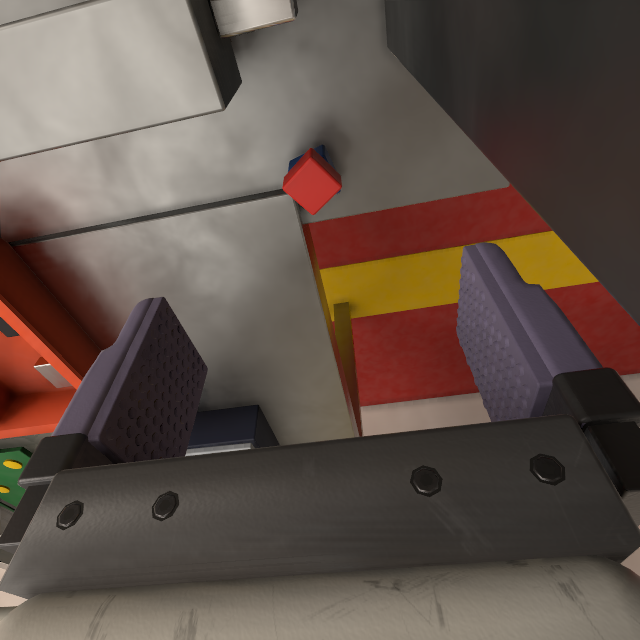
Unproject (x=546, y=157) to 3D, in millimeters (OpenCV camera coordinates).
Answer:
(43, -31, 72)

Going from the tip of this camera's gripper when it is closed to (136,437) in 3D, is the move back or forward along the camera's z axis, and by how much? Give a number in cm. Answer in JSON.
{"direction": "back", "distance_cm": 3.2}

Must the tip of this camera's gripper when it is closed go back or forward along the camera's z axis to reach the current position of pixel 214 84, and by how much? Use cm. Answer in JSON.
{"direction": "forward", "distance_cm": 4.5}

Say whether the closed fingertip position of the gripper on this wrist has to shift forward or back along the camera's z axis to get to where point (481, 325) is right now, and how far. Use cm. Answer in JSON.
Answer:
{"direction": "back", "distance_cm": 2.5}

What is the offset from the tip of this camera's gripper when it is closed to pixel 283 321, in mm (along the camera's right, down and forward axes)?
(-37, 3, 257)

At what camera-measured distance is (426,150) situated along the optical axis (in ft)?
0.933

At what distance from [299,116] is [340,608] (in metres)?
0.284

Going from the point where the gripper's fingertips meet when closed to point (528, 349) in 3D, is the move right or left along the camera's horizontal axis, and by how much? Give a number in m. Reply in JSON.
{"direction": "right", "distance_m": 0.045}

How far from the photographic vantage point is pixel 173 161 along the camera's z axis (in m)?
0.288

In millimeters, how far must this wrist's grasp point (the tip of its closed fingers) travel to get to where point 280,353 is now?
296

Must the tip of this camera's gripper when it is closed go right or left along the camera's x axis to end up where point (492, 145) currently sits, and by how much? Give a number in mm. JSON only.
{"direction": "right", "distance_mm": 45}

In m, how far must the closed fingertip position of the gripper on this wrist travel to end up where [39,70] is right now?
0.173

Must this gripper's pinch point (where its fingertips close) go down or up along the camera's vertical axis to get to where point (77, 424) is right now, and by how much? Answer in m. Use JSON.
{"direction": "down", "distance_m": 0.026}

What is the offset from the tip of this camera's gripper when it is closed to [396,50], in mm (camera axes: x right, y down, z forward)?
(43, -148, 79)

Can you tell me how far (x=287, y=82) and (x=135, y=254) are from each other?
0.622 feet

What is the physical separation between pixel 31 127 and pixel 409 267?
4.172ft

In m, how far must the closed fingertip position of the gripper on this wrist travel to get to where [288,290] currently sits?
0.233

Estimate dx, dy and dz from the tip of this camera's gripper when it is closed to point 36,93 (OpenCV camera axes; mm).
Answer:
(-132, -104, 47)

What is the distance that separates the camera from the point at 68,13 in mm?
158

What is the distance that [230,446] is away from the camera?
45.4 centimetres
